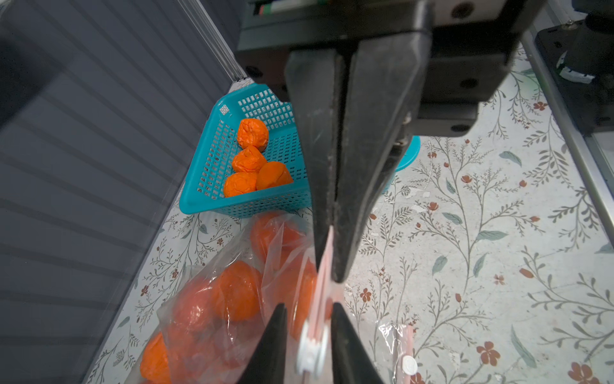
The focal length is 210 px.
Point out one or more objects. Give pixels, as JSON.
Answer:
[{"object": "white zip slider", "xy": [310, 352]}]

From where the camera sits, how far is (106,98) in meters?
0.447

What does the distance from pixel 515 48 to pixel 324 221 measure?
0.283 ft

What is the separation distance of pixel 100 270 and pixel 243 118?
0.409 m

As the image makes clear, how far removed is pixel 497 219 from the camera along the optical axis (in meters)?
0.258

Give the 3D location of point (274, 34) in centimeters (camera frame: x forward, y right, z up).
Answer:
(8.4, -1.3, 5.7)

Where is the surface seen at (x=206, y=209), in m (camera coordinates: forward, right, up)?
(0.310, -0.145, -0.024)

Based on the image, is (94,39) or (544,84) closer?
(544,84)

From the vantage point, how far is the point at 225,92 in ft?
2.467

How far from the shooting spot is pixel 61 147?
0.387 m

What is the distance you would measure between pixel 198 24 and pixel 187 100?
22.8 cm

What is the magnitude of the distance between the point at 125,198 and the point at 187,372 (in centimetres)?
39.0

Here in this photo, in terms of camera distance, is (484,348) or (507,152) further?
(507,152)

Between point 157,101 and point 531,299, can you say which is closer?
point 531,299

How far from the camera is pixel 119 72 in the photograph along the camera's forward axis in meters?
0.469

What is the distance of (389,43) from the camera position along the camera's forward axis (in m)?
0.066

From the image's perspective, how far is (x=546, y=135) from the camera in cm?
28.0

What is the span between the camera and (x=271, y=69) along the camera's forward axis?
9.6cm
